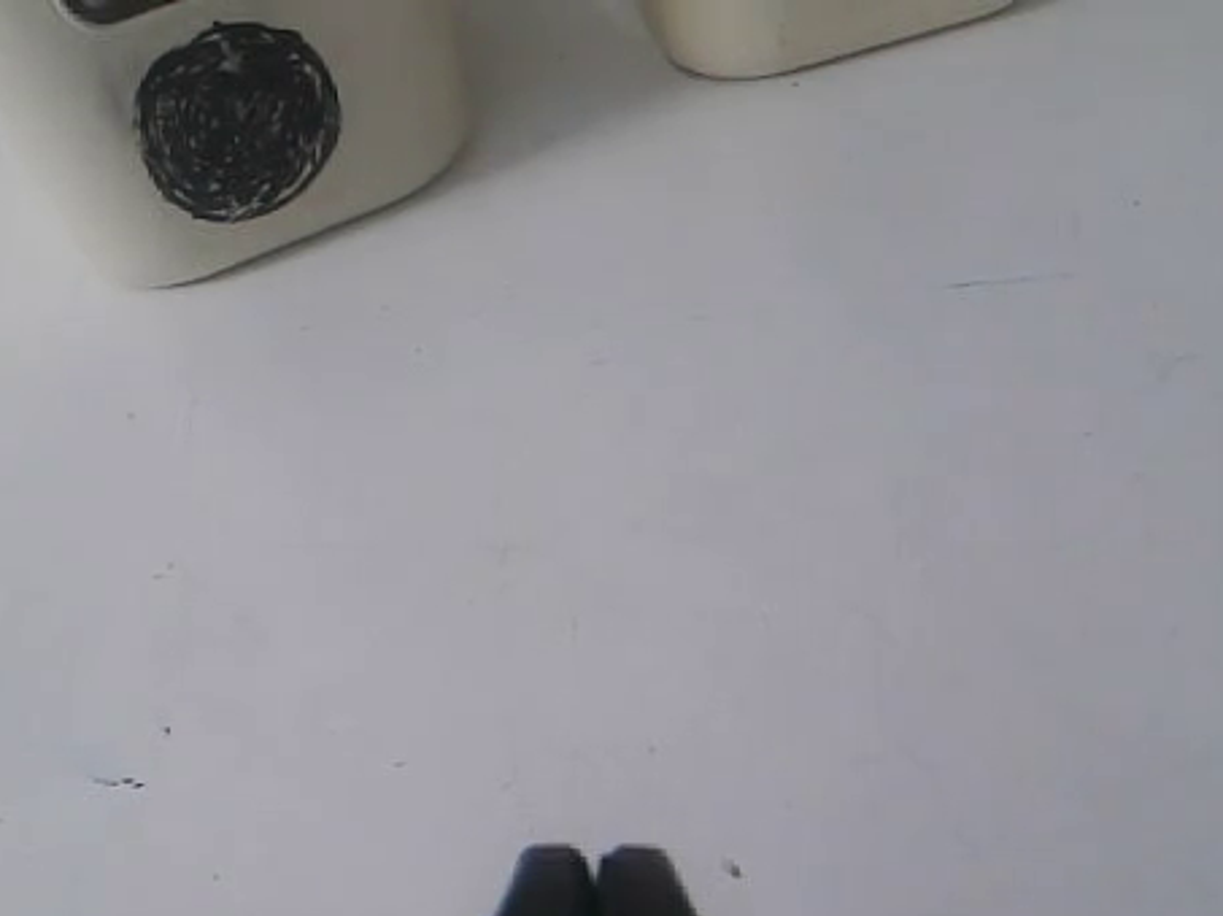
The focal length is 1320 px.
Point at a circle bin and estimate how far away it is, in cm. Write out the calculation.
Location: (244, 125)
Edges: (1, 143), (460, 143)
Apparent span = 460 - 1 = 459 px
Physical span ≈ 15.5 cm
Distance from the camera = focal length · physical span / apparent span = 1320 · 15.5 / 459 = 44.6 cm
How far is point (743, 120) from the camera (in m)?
0.479
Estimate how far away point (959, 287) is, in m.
0.385
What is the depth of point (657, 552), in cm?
33.4
